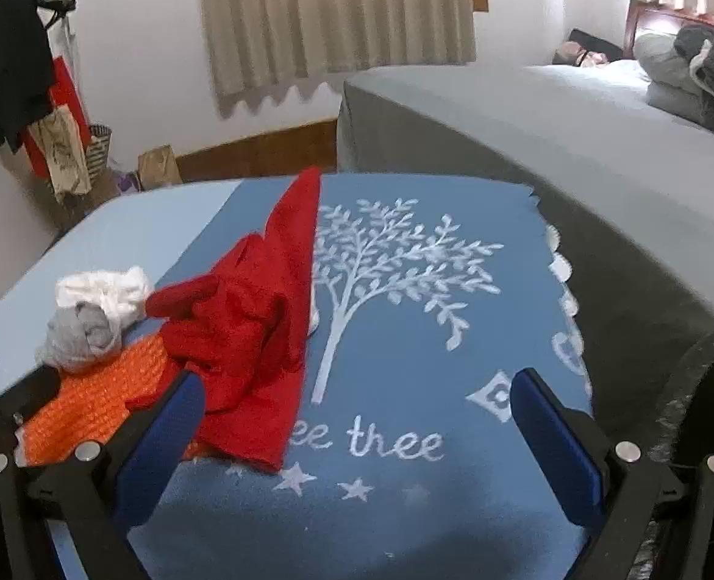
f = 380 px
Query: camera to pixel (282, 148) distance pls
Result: approx. 76.7 inches
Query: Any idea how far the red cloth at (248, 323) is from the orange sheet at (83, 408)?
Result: approx. 4.9 inches
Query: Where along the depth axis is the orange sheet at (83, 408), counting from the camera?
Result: approx. 6.6 inches
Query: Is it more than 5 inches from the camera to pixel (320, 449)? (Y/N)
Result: Y
